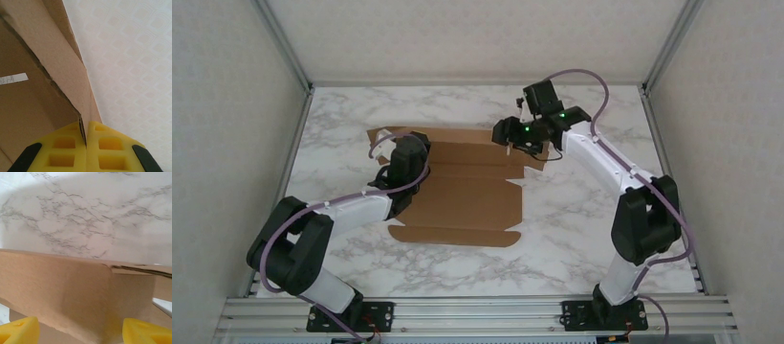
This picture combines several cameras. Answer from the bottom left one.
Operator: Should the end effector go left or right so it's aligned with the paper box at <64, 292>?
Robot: Left.
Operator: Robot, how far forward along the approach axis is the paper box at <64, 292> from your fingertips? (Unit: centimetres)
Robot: About 1.3 cm.
